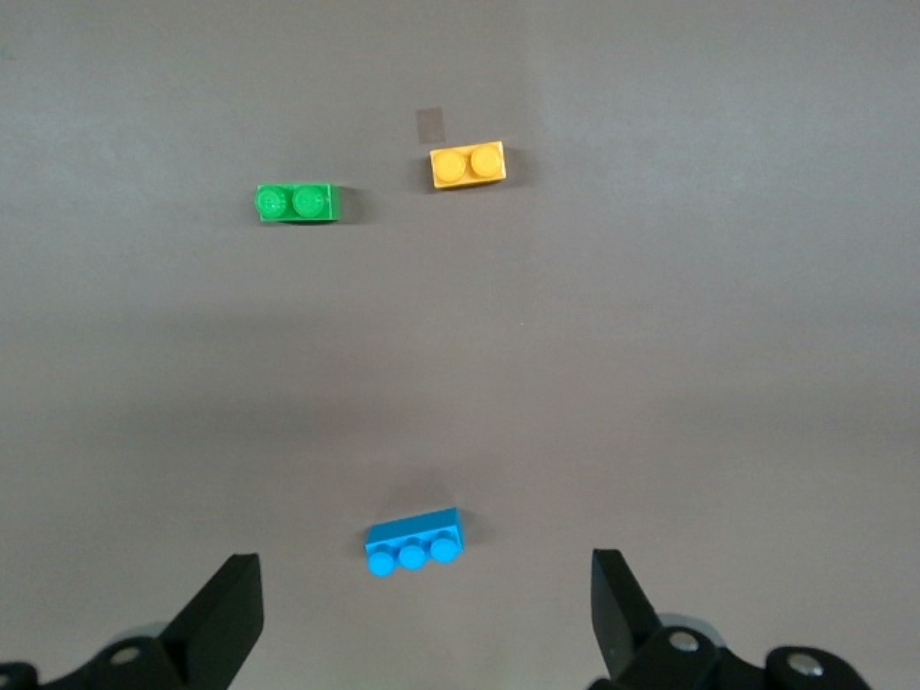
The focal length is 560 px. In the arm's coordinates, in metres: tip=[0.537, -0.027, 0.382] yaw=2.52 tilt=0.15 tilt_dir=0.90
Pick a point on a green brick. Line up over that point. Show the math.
Green brick: at (282, 201)
Where the gripper would land: (456, 322)
Gap right in the image ≈ -0.143 m
Gap up in the image ≈ 0.115 m
Image right, in the arm's axes = (cos(yaw), sin(yaw)) = (cos(2.52), sin(2.52)) = (-0.813, 0.582)
Image up, in the arm's axes = (-sin(yaw), cos(yaw)) = (-0.582, -0.813)
Move = gap right × image right + gap up × image up = -0.143 × (-0.813, 0.582) + 0.115 × (-0.582, -0.813) = (0.049, -0.177) m
New position = tip + move = (0.537, -0.027) + (0.049, -0.177) = (0.586, -0.204) m
Length of the move = √(0.049² + (-0.177)²) = 0.184 m
Lined up before the move (within 0.02 m)? 0.184 ≥ 0.02, so no
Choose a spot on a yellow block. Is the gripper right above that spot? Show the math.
Yellow block: at (477, 164)
Where the gripper would land: (456, 322)
Gap right in the image ≈ 0.022 m
Gap up in the image ≈ 0.143 m
Image right, in the arm's axes = (cos(yaw), sin(yaw)) = (cos(2.52), sin(2.52)) = (-0.813, 0.582)
Image up, in the arm's axes = (-sin(yaw), cos(yaw)) = (-0.582, -0.813)
Move = gap right × image right + gap up × image up = 0.022 × (-0.813, 0.582) + 0.143 × (-0.582, -0.813) = (-0.101, -0.103) m
New position = tip + move = (0.537, -0.027) + (-0.101, -0.103) = (0.436, -0.130) m
Length of the move = √((-0.101)² + (-0.103)²) = 0.144 m
Lined up (within 0.02 m)? 0.144 ≥ 0.02, so no
